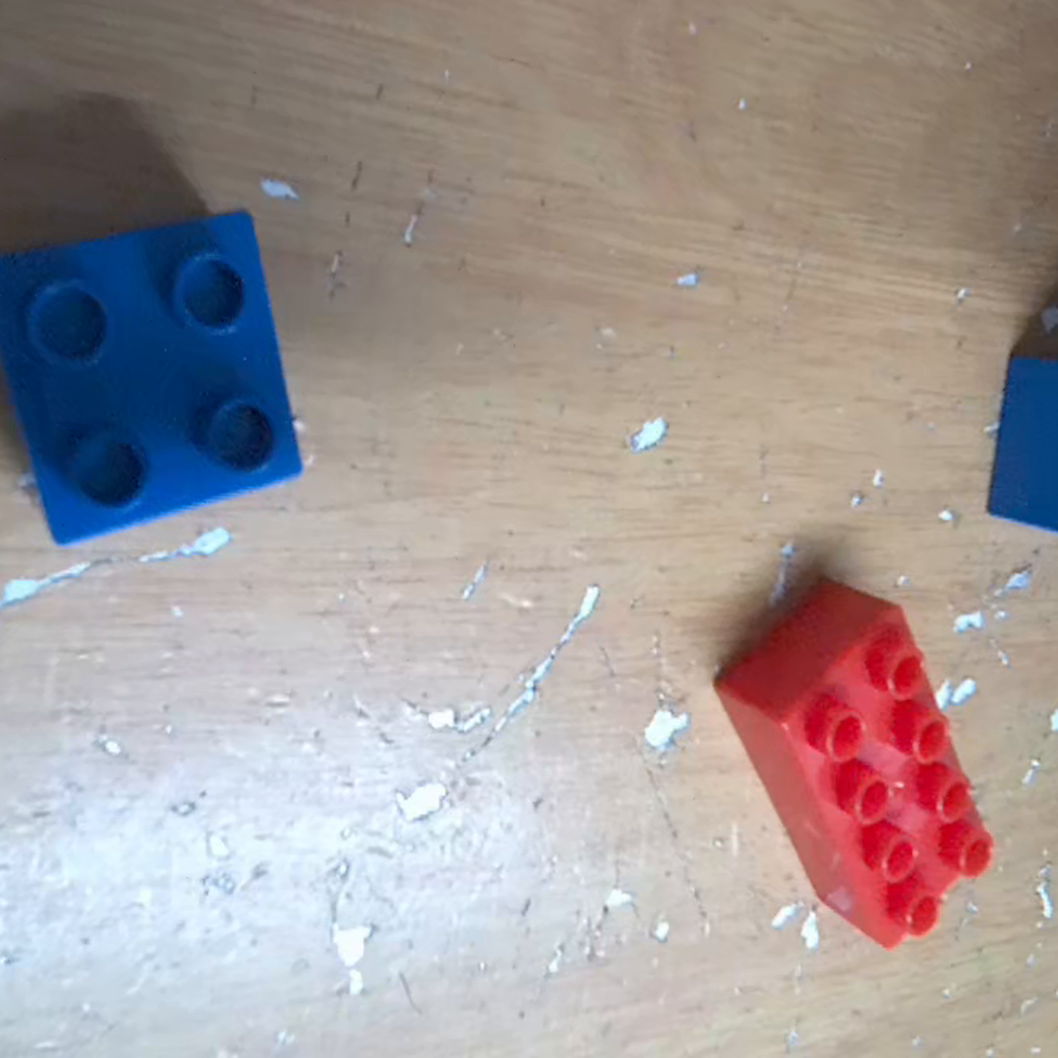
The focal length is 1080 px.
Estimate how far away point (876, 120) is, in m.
0.20
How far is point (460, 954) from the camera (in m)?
0.20
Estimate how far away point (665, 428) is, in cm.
18.9
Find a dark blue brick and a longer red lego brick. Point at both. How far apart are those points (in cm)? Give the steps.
Dark blue brick: pixel (135, 376), depth ~ 12.6 cm
Longer red lego brick: pixel (853, 764), depth ~ 20.2 cm
Offset in the image plane ~ 12.6 cm
Depth offset = 20.2 - 12.6 = 7.6 cm
Total distance = sqrt(offset in the image plane**2 + depth offset**2) = sqrt(12.6**2 + 7.6**2) = 14.7 cm
